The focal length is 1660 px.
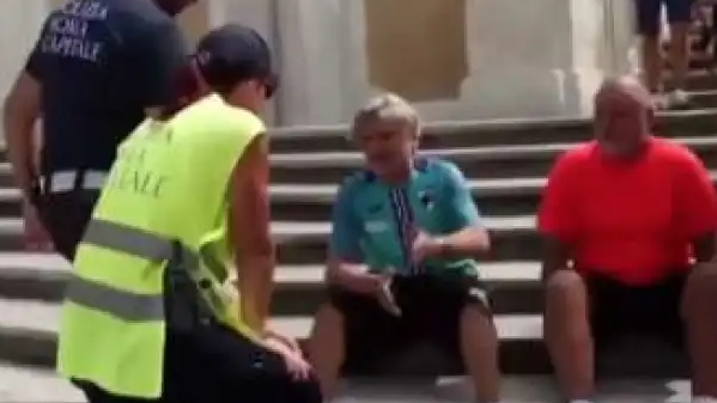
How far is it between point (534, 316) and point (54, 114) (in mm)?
2009

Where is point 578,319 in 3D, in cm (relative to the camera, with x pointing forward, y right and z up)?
(459, 61, -33)

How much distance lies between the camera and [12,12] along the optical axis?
10334 mm

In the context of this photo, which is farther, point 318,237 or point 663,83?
point 663,83

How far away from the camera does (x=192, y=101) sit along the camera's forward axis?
11.0ft

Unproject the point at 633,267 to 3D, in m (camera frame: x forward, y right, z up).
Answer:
(4.75, 0.79, -0.19)

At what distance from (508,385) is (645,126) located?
2.95 feet

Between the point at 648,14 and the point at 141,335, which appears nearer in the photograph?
the point at 141,335

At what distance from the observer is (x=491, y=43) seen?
8.89 meters

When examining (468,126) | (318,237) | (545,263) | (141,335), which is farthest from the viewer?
(468,126)

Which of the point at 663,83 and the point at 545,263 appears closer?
the point at 545,263

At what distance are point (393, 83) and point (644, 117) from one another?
4889mm

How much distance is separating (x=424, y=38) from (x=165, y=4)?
5535 millimetres

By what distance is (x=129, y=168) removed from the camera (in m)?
3.25

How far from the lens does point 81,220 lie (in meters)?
4.03

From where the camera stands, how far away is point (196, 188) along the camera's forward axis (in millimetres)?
3177

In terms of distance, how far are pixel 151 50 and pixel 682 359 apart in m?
1.96

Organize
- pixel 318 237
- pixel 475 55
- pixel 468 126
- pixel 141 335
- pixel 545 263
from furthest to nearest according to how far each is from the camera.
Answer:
pixel 475 55
pixel 468 126
pixel 318 237
pixel 545 263
pixel 141 335

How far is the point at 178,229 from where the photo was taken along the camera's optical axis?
320 cm

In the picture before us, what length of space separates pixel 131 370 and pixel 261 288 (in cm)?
30

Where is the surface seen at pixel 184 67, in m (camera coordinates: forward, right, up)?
(3.45, -0.36, 0.28)

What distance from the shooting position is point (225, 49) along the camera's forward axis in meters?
3.35

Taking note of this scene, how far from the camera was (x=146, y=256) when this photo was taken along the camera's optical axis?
3.21 m
